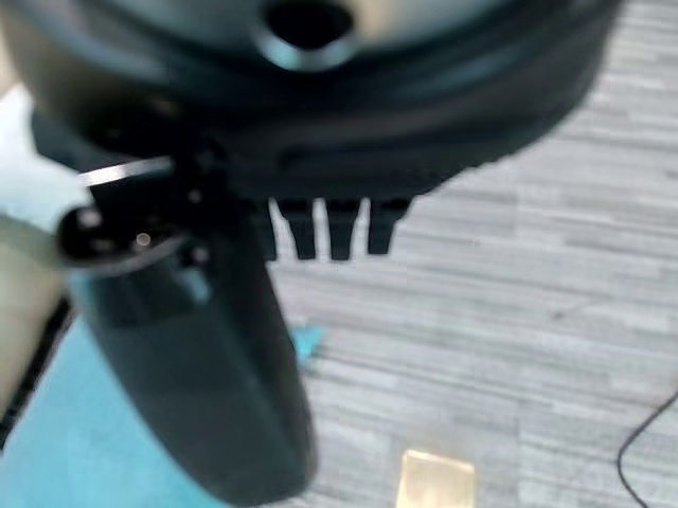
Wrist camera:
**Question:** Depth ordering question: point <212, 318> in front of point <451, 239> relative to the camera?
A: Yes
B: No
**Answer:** A

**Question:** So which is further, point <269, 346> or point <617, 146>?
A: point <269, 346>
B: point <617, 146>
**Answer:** B

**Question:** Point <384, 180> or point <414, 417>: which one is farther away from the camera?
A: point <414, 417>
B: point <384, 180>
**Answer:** A

